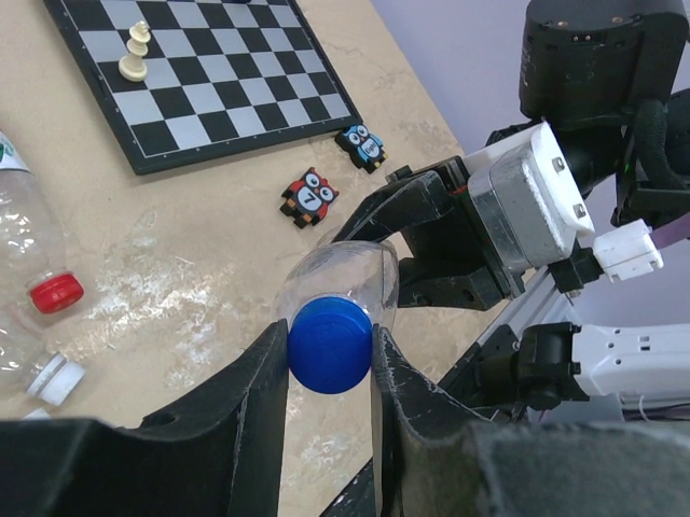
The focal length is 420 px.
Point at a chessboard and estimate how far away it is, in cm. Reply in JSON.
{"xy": [240, 80], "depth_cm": 49.3}
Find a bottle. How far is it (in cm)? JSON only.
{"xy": [334, 295], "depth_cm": 16.2}
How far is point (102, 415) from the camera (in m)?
0.331
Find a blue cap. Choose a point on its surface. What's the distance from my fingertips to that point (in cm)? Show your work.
Where the fingertips would meet: at (328, 331), depth ≈ 14.8 cm
Blue cap: at (329, 339), depth ≈ 14.6 cm
Ahead = object depth - fingertip depth = 14.6 - 14.8 = -0.2 cm
Right of the fingertips ≈ 0.0 cm
Down from the fingertips ≈ 0.3 cm
Distance = sqrt(ahead^2 + right^2 + down^2) = sqrt((-0.2)^2 + 0.0^2 + 0.3^2) = 0.4 cm
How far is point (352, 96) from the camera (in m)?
0.625
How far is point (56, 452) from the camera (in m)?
0.033
